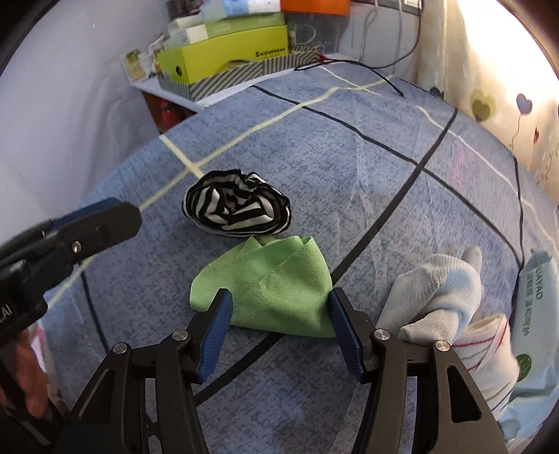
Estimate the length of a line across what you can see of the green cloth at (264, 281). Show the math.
Physical span ≈ 5.1 cm
Endpoints: (261, 329), (267, 242)
Span in the image = √((267 - 261)² + (329 - 242)²) = 87 px
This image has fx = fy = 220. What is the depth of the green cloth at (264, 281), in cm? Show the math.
Distance from the camera = focal length · physical span / span in the image = 220 · 5.1 / 87 = 12.9 cm
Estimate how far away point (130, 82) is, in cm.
54.9
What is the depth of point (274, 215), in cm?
13.5
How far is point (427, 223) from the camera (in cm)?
14.6
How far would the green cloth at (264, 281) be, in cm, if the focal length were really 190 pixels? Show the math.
Distance from the camera = focal length · physical span / span in the image = 190 · 5.1 / 87 = 11.1 cm
